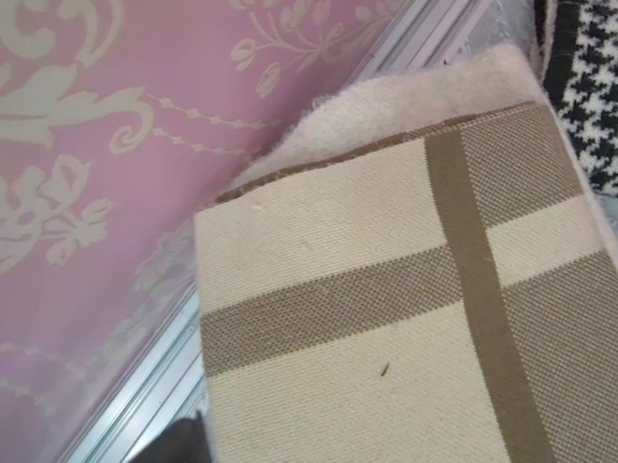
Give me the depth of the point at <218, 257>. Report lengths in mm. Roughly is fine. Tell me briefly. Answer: Looks like 291 mm.
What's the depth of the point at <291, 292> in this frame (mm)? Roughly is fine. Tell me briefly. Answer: Around 267 mm.
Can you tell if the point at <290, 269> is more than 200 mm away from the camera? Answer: yes
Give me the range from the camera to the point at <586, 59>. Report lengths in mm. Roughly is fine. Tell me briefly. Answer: About 273 mm from the camera.
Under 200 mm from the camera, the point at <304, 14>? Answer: no
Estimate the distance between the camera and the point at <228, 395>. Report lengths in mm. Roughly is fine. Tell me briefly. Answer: About 271 mm from the camera.
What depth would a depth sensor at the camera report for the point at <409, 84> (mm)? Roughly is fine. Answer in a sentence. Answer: It's roughly 291 mm from the lens.
